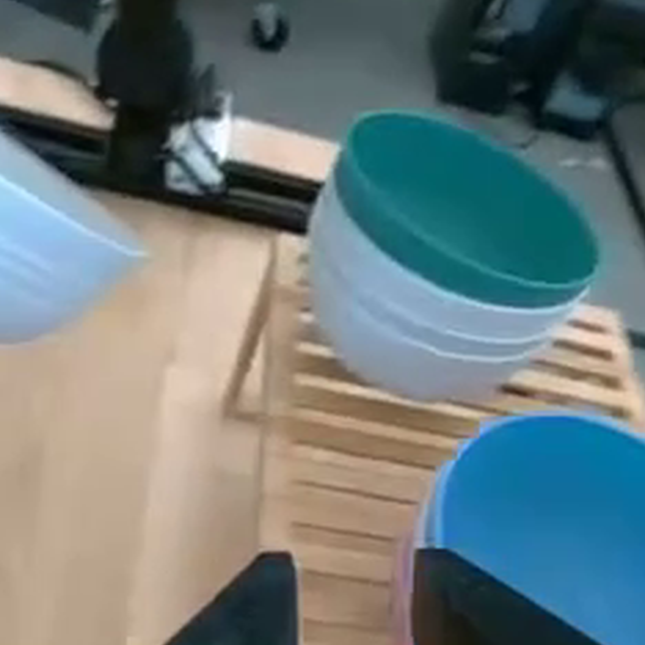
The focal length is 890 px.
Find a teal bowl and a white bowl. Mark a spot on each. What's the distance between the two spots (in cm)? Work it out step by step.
Teal bowl: at (453, 205), depth ≈ 52.5 cm
White bowl: at (403, 293), depth ≈ 42.6 cm
Offset across the image ≈ 8.1 cm
Depth offset = 52.5 − 42.6 = 9.9 cm
Distance = √(offset across the image² + depth offset²) = √(8.1² + 9.9²) = 12.8 cm
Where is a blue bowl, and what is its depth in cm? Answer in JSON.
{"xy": [569, 505], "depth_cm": 40.3}
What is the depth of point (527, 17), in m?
2.860
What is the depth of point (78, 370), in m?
0.698
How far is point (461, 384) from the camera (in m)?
0.459
